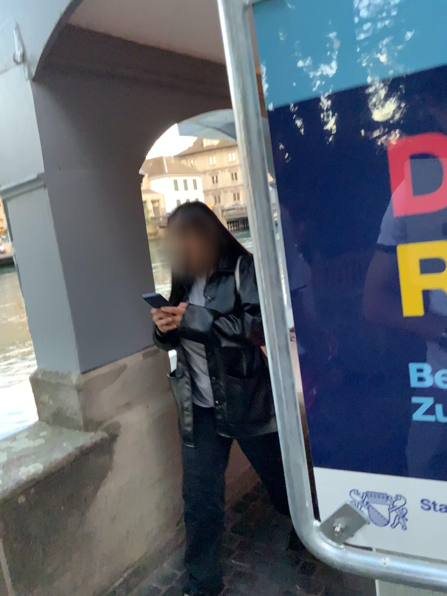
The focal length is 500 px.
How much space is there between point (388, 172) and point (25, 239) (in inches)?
72.2

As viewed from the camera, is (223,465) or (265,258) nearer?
(265,258)

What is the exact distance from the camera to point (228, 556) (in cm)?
206

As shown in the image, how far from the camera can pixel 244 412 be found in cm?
178

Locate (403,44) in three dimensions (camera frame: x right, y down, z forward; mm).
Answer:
(161, -221, 444)

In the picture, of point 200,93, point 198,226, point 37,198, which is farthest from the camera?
point 200,93

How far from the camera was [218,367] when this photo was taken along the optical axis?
175 cm

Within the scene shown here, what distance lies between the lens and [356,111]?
1.54ft

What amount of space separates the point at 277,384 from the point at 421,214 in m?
0.25

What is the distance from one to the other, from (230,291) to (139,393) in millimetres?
696

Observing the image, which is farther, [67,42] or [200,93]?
[200,93]

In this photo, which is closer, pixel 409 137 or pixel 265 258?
pixel 409 137

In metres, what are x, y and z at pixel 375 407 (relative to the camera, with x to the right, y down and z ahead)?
(0.16, 0.12, 0.52)

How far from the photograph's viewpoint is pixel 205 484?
1.86 m

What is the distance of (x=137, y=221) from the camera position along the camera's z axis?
2170 mm

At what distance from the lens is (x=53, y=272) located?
6.18 feet

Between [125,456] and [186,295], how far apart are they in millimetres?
732

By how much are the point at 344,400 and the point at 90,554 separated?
5.48 ft

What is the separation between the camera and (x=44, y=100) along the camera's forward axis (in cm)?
176

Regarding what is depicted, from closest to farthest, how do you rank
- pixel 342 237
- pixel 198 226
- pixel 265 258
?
pixel 342 237, pixel 265 258, pixel 198 226

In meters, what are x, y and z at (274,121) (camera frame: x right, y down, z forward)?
(0.05, -0.17, 0.50)

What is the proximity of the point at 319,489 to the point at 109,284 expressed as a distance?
158 centimetres

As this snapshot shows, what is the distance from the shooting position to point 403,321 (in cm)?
49
